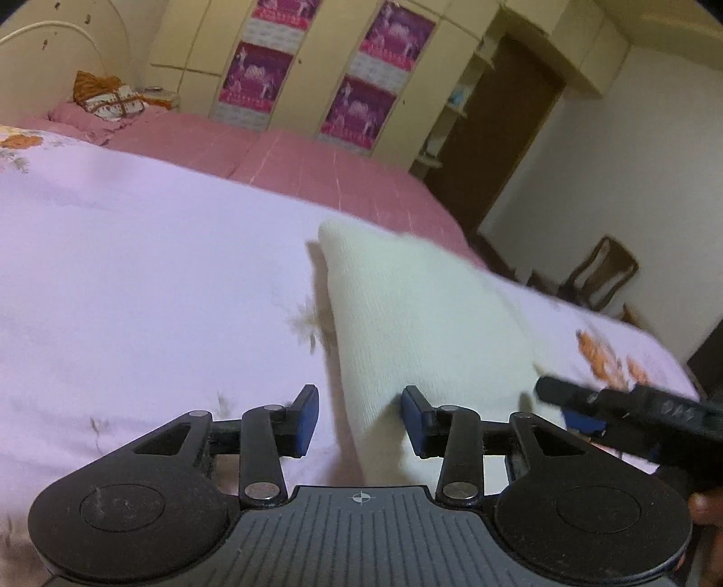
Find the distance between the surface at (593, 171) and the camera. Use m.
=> About 2.067 metres from the camera.
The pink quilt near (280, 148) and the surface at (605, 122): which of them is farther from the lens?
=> The more distant is the surface at (605, 122).
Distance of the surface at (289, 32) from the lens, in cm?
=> It's about 136.1 centimetres away.
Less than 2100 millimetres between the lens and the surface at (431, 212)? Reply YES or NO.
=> YES
